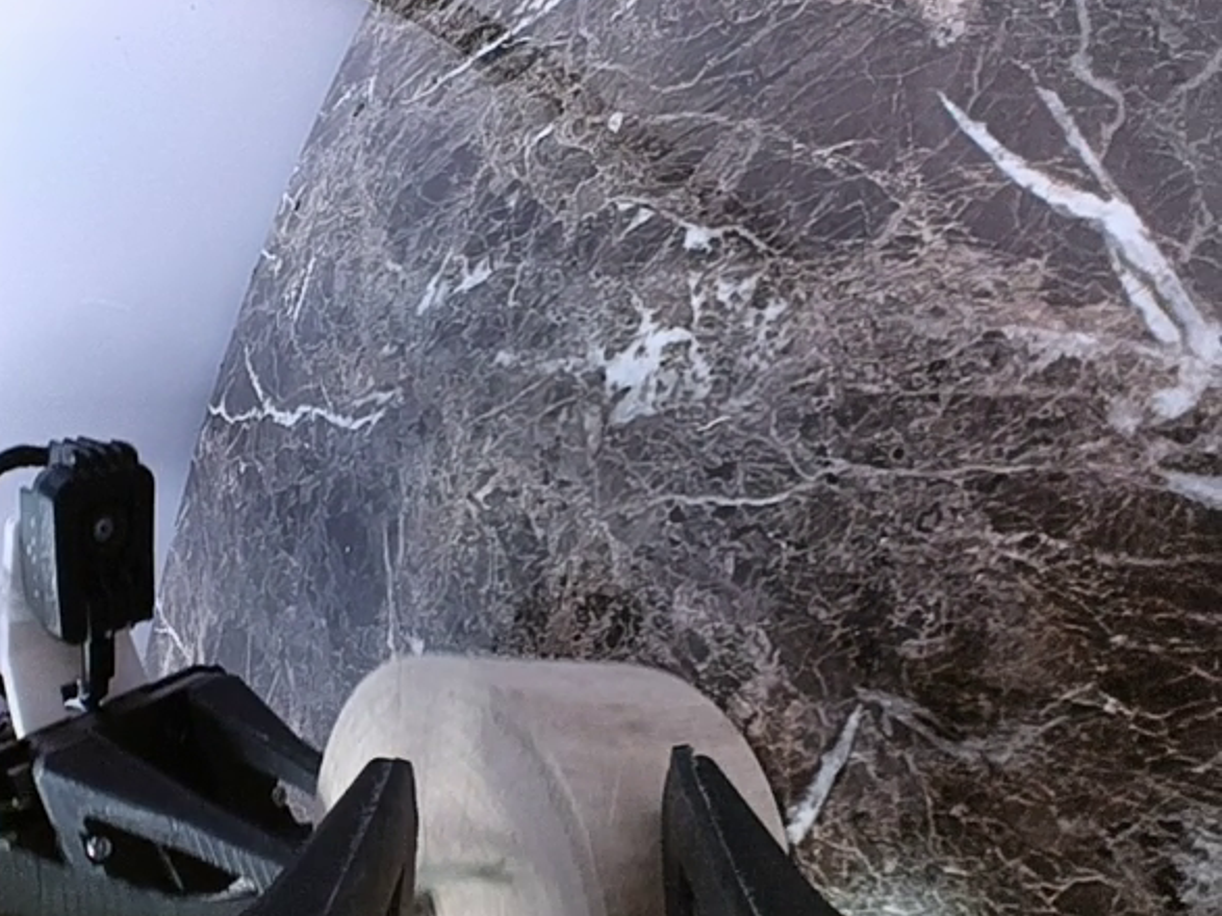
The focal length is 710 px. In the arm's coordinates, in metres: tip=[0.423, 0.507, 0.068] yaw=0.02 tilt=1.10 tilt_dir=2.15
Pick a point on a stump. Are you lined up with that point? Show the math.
Stump: at (536, 750)
Going straight down, the gripper lands at: (544, 789)
Gap right in the image ≈ -0.003 m
Gap up in the image ≈ 0.006 m
Image right, in the arm's axes = (cos(yaw), sin(yaw)) = (cos(0.02), sin(0.02)) = (1.000, 0.020)
Image up, in the arm's axes = (-sin(yaw), cos(yaw)) = (-0.020, 1.000)
Move = gap right · image right + gap up · image up = -0.003 · (1.000, 0.020) + 0.006 · (-0.020, 1.000) = (-0.003, 0.006) m
Goal = tip + move = (0.423, 0.507) + (-0.003, 0.006) = (0.420, 0.513) m
Distance to move = √((-0.003)² + 0.006²) = 0.007 m
Lined up (within 0.02 m)? 0.007 < 0.02, so yes
